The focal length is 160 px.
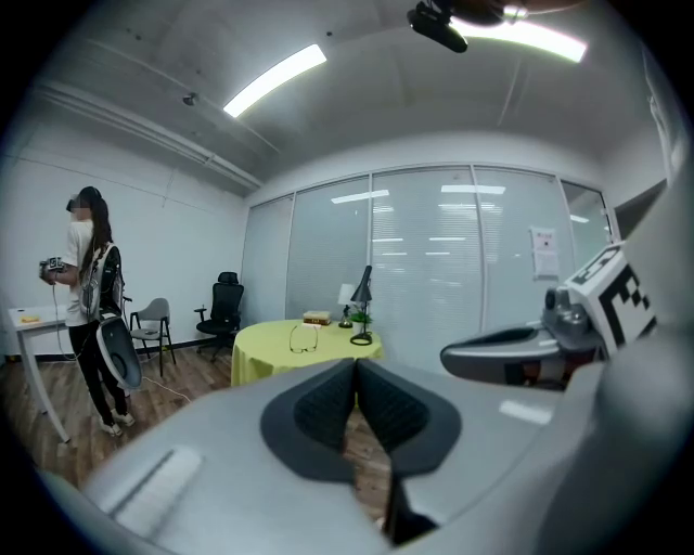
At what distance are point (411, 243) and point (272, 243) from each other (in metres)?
1.873

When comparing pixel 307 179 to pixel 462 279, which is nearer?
pixel 462 279

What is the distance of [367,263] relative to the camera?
164.8 centimetres

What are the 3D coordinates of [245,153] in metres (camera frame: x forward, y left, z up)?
(2.246, 1.903, 2.230)

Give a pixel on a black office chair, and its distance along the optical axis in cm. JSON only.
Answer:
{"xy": [223, 307], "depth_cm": 211.9}

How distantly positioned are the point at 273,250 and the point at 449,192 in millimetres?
2288

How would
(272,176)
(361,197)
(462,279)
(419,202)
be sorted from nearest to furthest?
(462,279), (419,202), (361,197), (272,176)

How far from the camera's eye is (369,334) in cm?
111.9

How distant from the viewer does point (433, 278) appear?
139.8cm

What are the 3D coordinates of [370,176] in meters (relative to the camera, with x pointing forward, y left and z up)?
(1.688, -0.225, 1.141)

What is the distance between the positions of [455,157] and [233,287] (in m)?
3.395

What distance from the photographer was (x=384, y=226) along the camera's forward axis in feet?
5.278

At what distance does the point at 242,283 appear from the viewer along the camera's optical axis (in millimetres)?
2480

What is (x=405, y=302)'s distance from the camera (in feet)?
4.855

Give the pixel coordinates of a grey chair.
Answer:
(151, 324)

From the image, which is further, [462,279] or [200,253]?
[200,253]

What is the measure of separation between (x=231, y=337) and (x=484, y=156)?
161.38 inches

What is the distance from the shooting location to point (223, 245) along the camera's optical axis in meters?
2.311

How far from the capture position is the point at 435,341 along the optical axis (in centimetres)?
134.1
